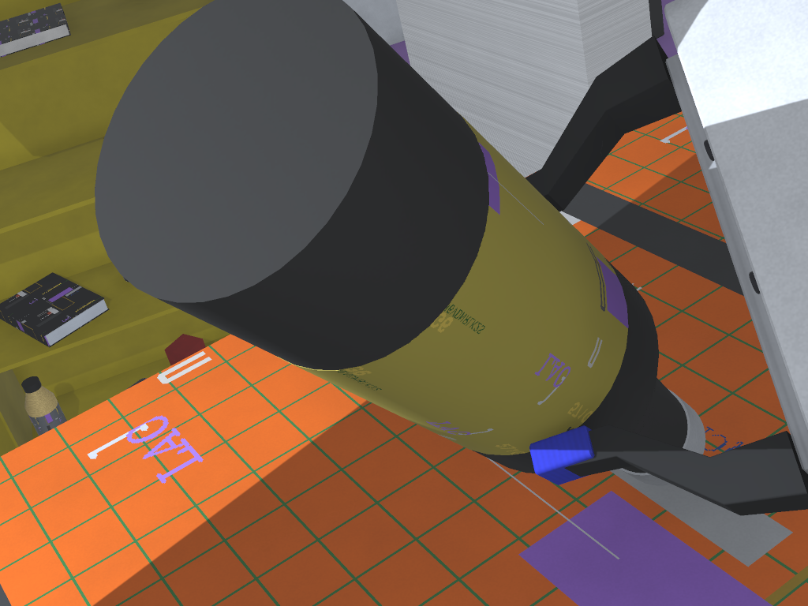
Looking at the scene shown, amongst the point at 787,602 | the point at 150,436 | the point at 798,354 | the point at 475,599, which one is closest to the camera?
the point at 798,354

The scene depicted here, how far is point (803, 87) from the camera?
0.800 feet

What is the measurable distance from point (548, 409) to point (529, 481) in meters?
0.157

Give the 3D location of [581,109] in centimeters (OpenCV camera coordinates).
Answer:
(4.5, -4.9, 29.2)

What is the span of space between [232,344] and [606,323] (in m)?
0.290

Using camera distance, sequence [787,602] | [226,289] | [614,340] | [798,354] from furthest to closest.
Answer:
[787,602] → [614,340] → [798,354] → [226,289]

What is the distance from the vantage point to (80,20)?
173.1cm

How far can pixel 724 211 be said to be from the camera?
265mm

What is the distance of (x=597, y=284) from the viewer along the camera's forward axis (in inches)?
10.17

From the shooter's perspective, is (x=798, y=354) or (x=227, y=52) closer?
(x=227, y=52)

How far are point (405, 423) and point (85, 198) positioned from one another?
140.2 cm

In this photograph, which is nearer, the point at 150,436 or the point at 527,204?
the point at 527,204

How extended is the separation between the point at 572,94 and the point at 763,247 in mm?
1042

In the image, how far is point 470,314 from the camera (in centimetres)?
21.6

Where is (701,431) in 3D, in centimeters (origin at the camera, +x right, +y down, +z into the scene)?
(9.6, 4.1, 37.0)

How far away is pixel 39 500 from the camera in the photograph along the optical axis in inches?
18.02

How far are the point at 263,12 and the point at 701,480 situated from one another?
0.436ft

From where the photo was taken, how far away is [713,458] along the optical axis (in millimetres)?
246

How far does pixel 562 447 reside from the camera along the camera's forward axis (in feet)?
0.866

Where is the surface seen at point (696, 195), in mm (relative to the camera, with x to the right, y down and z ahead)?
(139, -51, 545)

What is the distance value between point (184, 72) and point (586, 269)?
9.9cm

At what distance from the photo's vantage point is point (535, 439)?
10.54 inches

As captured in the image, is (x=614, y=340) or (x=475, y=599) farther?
(x=475, y=599)
